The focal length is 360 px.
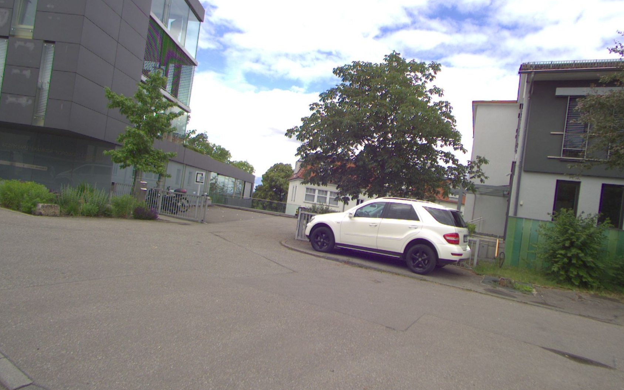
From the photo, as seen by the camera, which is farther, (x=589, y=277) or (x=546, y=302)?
(x=589, y=277)

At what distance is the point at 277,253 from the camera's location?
976cm

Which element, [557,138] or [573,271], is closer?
[573,271]

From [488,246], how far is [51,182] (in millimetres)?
20275

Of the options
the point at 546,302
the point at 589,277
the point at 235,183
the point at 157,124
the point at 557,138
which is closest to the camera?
the point at 546,302

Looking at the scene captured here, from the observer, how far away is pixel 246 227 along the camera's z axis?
17.0 metres

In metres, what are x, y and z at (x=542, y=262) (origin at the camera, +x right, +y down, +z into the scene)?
(6.95, 1.95, 10.69)

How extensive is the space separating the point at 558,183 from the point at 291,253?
37.8 feet

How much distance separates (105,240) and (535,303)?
9.22 meters

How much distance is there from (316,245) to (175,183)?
17439mm

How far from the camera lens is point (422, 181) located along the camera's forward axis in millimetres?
12496

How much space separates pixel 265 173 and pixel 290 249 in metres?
62.7

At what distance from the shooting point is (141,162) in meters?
13.5

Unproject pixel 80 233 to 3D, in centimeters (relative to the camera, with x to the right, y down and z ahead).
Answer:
(-523, 84, 848)

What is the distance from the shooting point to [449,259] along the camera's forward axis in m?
8.67

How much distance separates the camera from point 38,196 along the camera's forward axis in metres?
11.0

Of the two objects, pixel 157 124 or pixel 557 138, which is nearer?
pixel 157 124

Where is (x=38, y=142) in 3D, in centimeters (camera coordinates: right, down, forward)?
(-1299, -241, 1796)

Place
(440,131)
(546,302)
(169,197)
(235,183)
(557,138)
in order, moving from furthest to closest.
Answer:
(235,183)
(169,197)
(557,138)
(440,131)
(546,302)

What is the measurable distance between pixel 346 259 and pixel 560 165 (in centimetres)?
1048

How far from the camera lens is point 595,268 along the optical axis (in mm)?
9742

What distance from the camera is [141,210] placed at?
1344cm

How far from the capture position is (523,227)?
12.3 m
